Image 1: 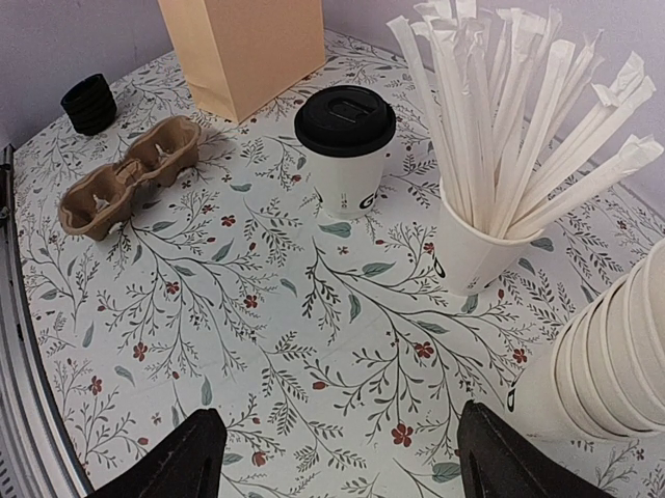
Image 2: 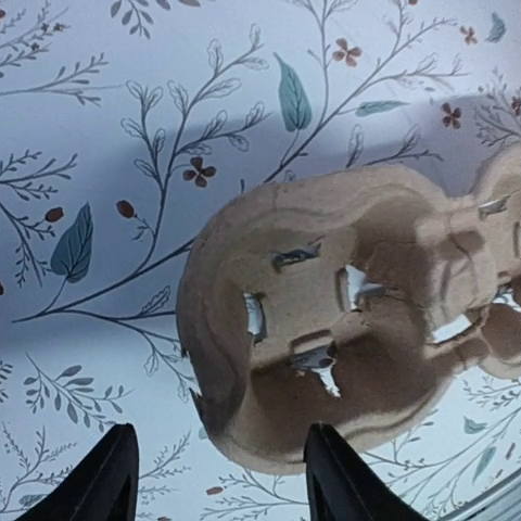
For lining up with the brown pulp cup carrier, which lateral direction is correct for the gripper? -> right
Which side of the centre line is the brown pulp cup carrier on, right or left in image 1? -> left
